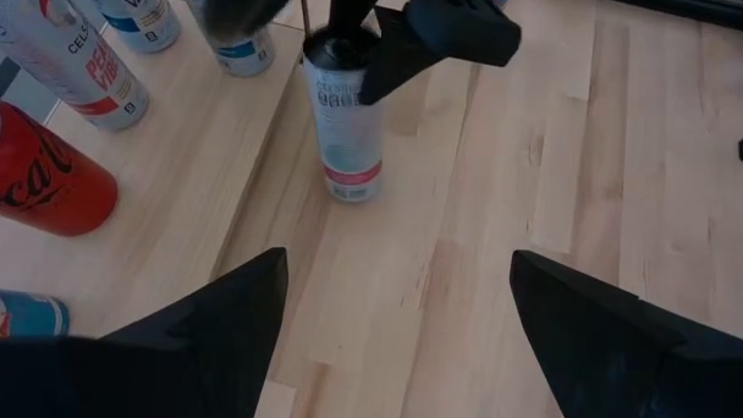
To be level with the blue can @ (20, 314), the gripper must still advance 12.3 centimetres.
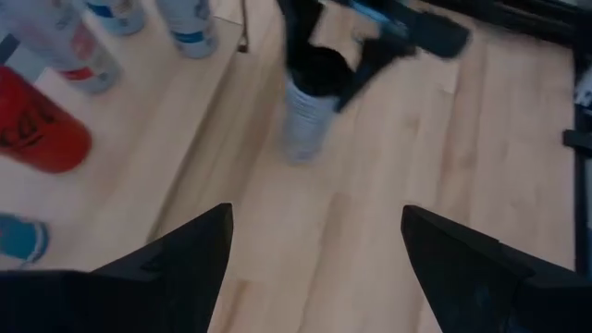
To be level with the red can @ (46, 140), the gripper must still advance 16.5 centimetres.
